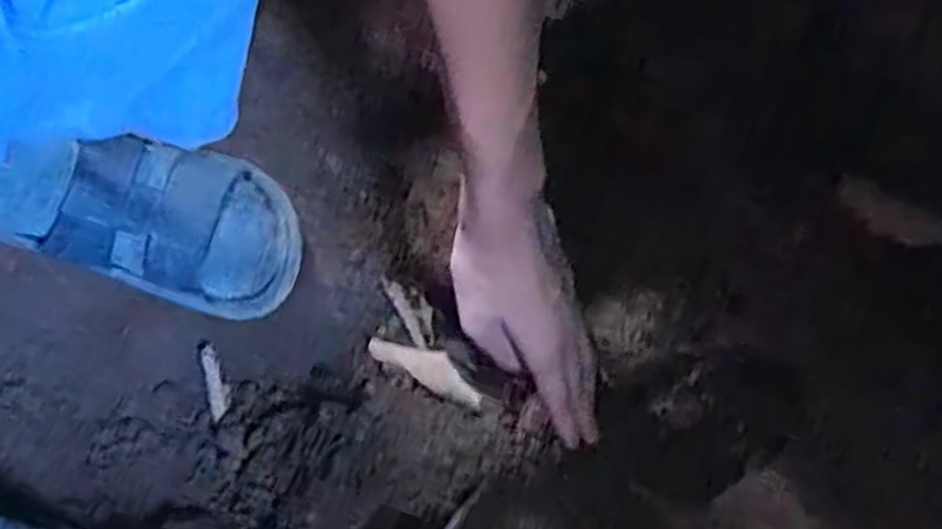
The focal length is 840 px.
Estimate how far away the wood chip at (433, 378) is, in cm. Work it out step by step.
Endpoints: (369, 340), (481, 406)
True size ≈ 8.9 cm
Size in the image = √((481 − 369)² + (406 − 340)²) = 130 px
Depth = focal length × true size / size in the image = 840 × 8.9 / 130 = 57.5 cm
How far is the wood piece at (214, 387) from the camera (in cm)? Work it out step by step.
Endpoints: (204, 339), (220, 419)
True size ≈ 5.8 cm
Size in the image = √((220 − 204)² + (419 − 339)²) = 82 px
Depth = focal length × true size / size in the image = 840 × 5.8 / 82 = 59.4 cm
